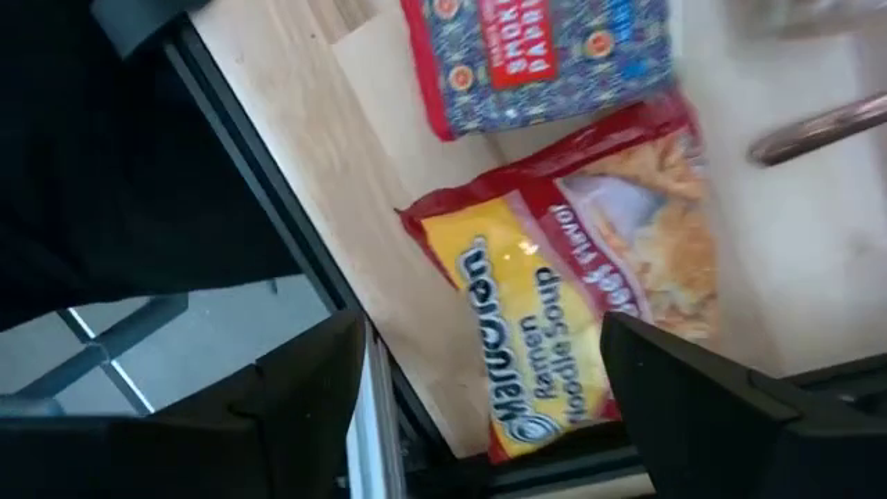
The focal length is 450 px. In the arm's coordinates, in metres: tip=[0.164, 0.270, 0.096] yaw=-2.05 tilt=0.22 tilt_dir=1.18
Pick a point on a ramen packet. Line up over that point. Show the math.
Ramen packet: at (568, 240)
Spot straight below the gripper: (507, 249)
Offset right in the picture ≈ 0.021 m
Offset up in the picture ≈ 0.004 m
Picture right, in the arm's axes = (cos(yaw), sin(yaw)) = (cos(-2.05), sin(-2.05)) = (-0.461, -0.887)
Picture up, in the arm's axes = (-sin(yaw), cos(yaw)) = (0.887, -0.461)
Move = offset right × picture right + offset up × picture up = 0.021 × (-0.461, -0.887) + 0.004 × (0.887, -0.461) = (-0.006, -0.020) m
Target = tip + move = (0.164, 0.270) + (-0.006, -0.020) = (0.158, 0.250) m
Distance to move = √((-0.006)² + (-0.020)²) = 0.021 m
Lined up before moving (within 0.02 m)? 0.021 ≥ 0.02, so no
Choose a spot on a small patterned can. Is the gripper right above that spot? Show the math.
Small patterned can: at (528, 61)
Spot straight below the gripper: (507, 249)
Offset right in the picture ≈ 0.002 m
Offset up in the picture ≈ 0.061 m
Picture right, in the arm's axes = (cos(yaw), sin(yaw)) = (cos(-2.05), sin(-2.05)) = (-0.461, -0.887)
Picture up, in the arm's axes = (-sin(yaw), cos(yaw)) = (0.887, -0.461)
Move = offset right × picture right + offset up × picture up = 0.002 × (-0.461, -0.887) + 0.061 × (0.887, -0.461) = (0.053, -0.030) m
Target = tip + move = (0.164, 0.270) + (0.053, -0.030) = (0.217, 0.240) m
Distance to move = √(0.053² + (-0.030)²) = 0.061 m
Lined up (within 0.02 m)? 0.061 ≥ 0.02, so no
